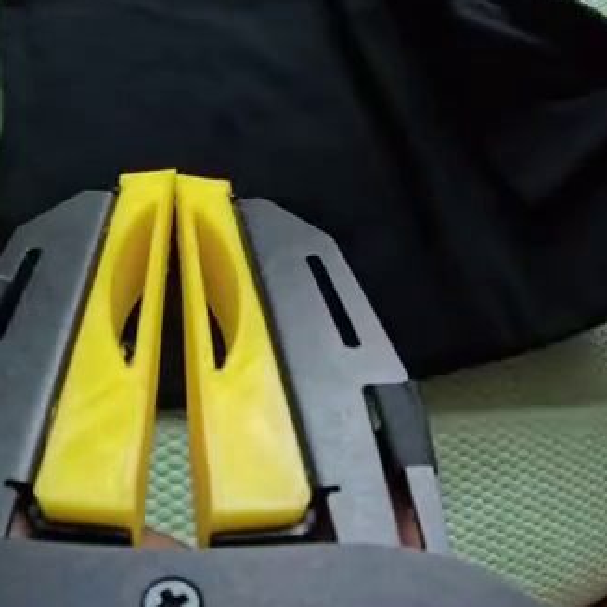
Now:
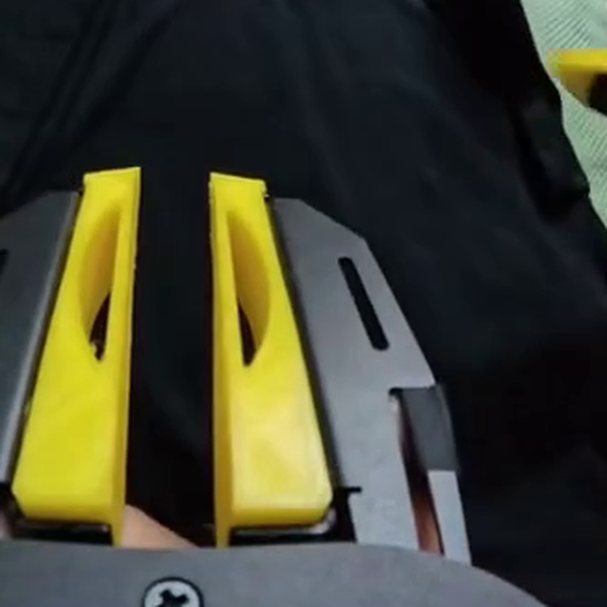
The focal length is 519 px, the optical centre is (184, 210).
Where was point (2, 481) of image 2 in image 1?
on the gripper
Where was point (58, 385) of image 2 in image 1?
moved
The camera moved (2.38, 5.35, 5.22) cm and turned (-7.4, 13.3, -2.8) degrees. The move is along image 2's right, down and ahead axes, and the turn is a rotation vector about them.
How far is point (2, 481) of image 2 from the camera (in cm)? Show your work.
Same point in image 1: it moves with the camera, so can't triangulate
Depth by eye ≈ 6.3 cm
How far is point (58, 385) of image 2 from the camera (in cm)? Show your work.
Same point in image 1: it moved, so can't triangulate
Depth by eye ≈ 7.6 cm
